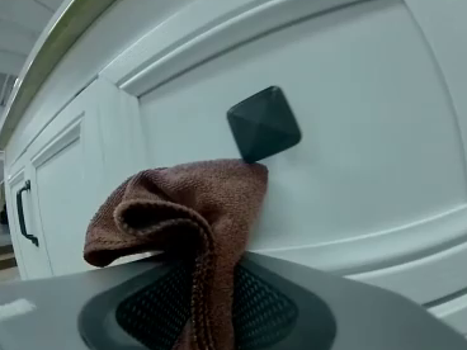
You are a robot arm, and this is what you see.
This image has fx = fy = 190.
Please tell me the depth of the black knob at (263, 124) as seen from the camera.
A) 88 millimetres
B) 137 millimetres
A) 88 millimetres
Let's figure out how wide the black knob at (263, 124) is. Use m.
0.030 metres
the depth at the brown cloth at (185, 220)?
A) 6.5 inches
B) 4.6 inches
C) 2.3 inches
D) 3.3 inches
D) 3.3 inches
